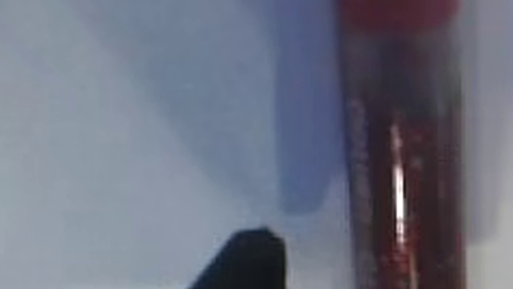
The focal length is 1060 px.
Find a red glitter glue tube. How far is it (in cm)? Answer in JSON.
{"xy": [404, 190], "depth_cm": 12.1}
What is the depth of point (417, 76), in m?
0.12
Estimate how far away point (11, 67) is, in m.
0.12
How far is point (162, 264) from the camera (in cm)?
13.2
